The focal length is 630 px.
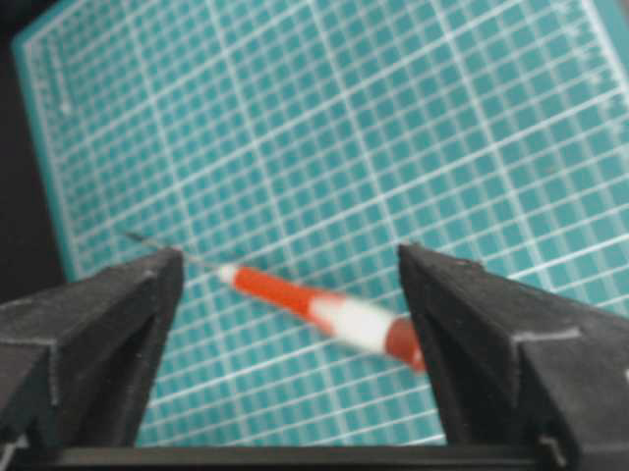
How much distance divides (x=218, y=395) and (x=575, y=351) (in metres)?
0.235

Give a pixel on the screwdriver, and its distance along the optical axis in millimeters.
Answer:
(324, 310), 268 millimeters

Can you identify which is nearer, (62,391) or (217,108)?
(62,391)

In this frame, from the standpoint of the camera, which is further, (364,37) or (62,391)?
(364,37)

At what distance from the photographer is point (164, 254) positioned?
0.473 ft

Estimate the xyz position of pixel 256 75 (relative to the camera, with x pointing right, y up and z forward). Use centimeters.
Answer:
(-2.3, 7.8, 30.9)

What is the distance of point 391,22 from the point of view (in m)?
0.274

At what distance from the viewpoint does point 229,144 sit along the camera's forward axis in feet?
1.027

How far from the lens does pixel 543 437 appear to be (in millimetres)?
93

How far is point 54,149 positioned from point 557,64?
28.3cm

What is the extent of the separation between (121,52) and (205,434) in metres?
0.215

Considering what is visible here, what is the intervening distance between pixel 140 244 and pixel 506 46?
20.7 cm

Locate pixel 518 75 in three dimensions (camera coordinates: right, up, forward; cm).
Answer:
(8.5, 6.2, 24.6)

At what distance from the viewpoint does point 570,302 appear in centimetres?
11.3

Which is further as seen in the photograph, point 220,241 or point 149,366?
point 220,241

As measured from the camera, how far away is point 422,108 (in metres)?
0.265

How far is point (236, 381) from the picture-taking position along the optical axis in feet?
0.987

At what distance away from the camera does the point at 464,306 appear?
0.398 ft
